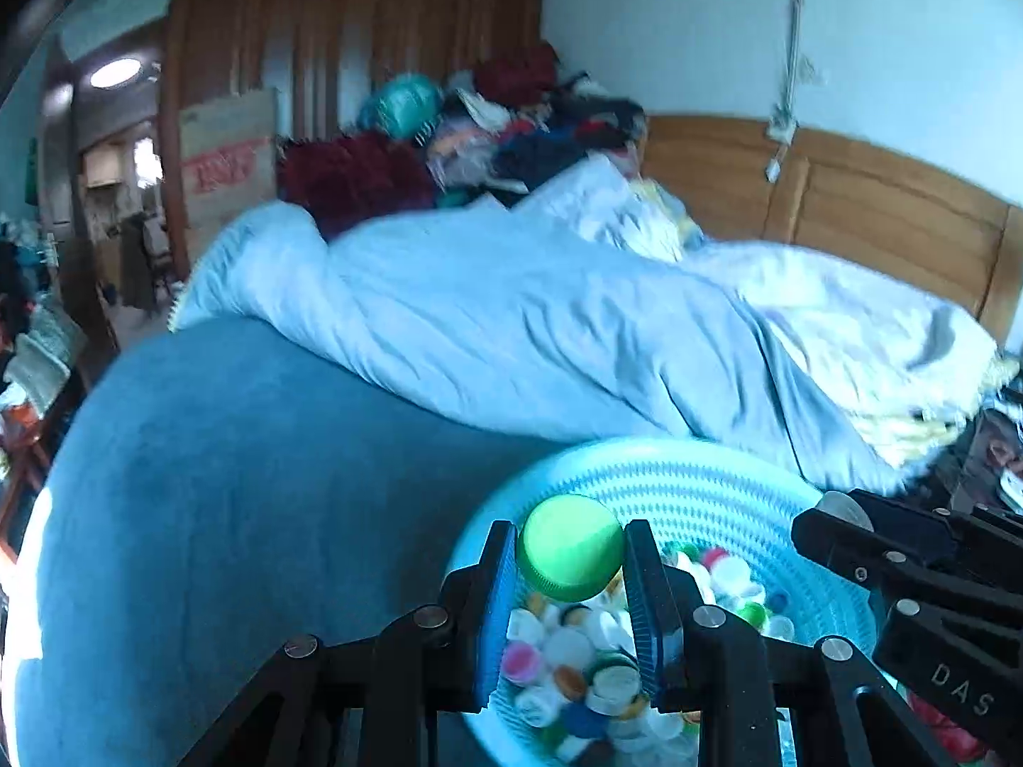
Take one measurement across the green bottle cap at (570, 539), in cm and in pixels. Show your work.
True size ≈ 3.0 cm
Edge pixels: (570, 494), (570, 602)
Size in pixels = 602 − 494 = 108 px
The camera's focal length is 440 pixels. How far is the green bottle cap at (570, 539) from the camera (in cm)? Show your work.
Depth = focal length × true size / size in pixels = 440 × 3.0 / 108 = 12.2 cm
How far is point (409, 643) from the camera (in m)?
0.070
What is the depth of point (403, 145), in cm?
134.6
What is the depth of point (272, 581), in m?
0.363
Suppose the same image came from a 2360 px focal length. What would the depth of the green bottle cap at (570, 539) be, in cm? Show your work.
Depth = focal length × true size / size in pixels = 2360 × 3.0 / 108 = 65.6 cm
